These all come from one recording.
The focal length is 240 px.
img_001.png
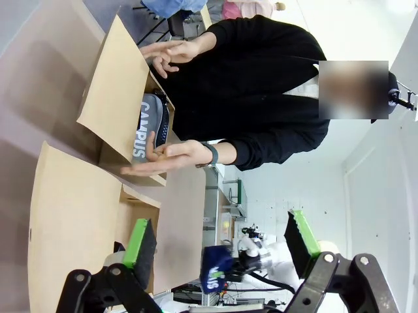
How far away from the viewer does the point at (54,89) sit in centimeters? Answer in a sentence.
The point at (54,89) has a depth from the camera of 34.6 centimeters.

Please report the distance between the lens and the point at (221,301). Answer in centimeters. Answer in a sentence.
In this image, the depth of the point at (221,301) is roughly 230.0 centimeters.

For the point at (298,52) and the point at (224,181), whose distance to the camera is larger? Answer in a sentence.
Of the point at (298,52) and the point at (224,181), the more remote from the camera is the point at (224,181).

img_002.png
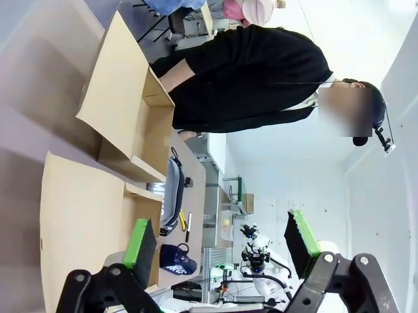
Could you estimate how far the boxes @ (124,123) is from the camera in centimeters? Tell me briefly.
From the lens, the boxes @ (124,123) are about 41.8 centimeters away.

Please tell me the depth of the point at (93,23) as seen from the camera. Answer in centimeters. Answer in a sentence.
The z-distance from the camera to the point at (93,23) is 42.5 centimeters.

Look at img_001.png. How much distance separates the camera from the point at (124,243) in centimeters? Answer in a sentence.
From the look of it, the point at (124,243) is 54.8 centimeters from the camera.

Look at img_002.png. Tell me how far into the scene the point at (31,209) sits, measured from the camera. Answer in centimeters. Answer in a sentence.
The point at (31,209) appears at a camera distance of 29.6 centimeters.

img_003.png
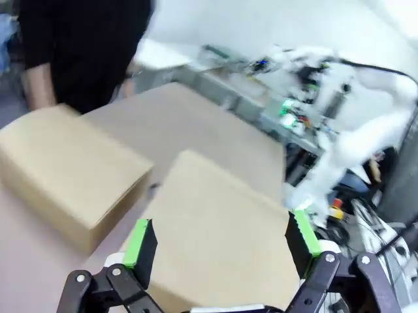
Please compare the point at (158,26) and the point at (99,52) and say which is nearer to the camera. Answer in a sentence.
Depth-wise, of the point at (158,26) and the point at (99,52), the nearer is the point at (99,52).

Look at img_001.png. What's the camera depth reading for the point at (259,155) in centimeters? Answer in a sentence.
In camera coordinates, the point at (259,155) has a depth of 68.0 centimeters.

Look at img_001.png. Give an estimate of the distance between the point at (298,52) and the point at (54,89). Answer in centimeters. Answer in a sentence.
The actual distance between the point at (298,52) and the point at (54,89) is close to 68.5 centimeters.

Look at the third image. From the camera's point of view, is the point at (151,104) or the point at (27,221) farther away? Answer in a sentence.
Between the point at (27,221) and the point at (151,104), the object deeper in the scene is the point at (151,104).

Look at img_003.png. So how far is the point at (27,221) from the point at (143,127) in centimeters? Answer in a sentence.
In the real scene, the point at (27,221) and the point at (143,127) are separated by 41.5 centimeters, point to point.

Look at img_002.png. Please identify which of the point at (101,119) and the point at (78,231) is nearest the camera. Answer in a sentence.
Depth-wise, of the point at (101,119) and the point at (78,231), the nearer is the point at (78,231).

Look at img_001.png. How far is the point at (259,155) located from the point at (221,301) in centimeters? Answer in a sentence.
The segment joining the point at (259,155) and the point at (221,301) has a length of 225.9 centimeters.

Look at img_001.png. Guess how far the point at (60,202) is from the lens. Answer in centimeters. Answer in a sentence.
Measured from the camera, the point at (60,202) is 25.6 centimeters away.

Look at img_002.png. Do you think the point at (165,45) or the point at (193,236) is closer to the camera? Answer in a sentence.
When the point at (165,45) and the point at (193,236) are compared by distance to the camera, the closer is the point at (193,236).

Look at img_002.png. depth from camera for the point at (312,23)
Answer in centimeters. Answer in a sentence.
The point at (312,23) lies at roughly 215.4 centimeters from the camera.

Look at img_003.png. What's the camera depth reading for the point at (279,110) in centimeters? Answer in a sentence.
The point at (279,110) appears at a camera distance of 230.1 centimeters.

